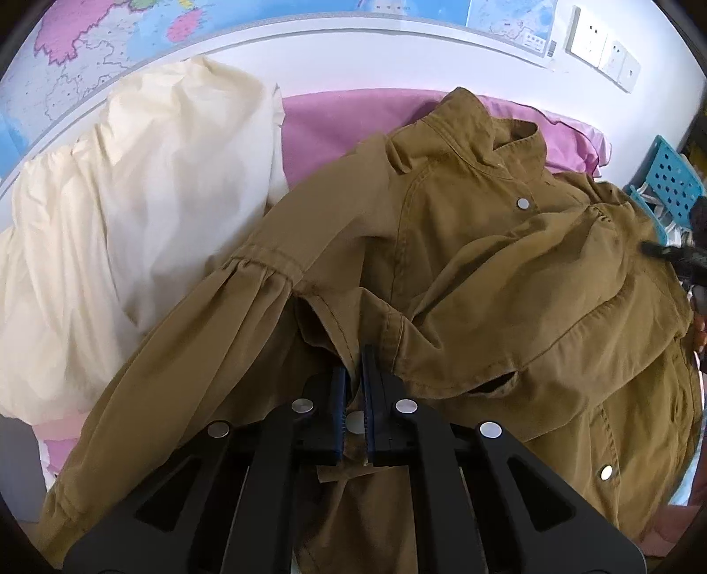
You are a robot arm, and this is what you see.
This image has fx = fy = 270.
### ok so pixel (454, 361) and pixel (244, 312), which one is further away from the camera in this shot
pixel (454, 361)

### closer one? pixel (155, 390) / pixel (306, 315)
pixel (155, 390)

### depth from camera for pixel (259, 505)
Report lengths in centimeters. Leave out the unit.
3.9

### Judging by depth only, is pixel (430, 153) nearer to the viewer than pixel (526, 312)? Yes or no?
No

### Pixel (244, 312) and pixel (306, 315): distance (centimeters)? Leave out the unit.
3.4

### What distance is there between pixel (155, 390) and pixel (526, 312) (centimeters)? Leave out the unit.
17.6

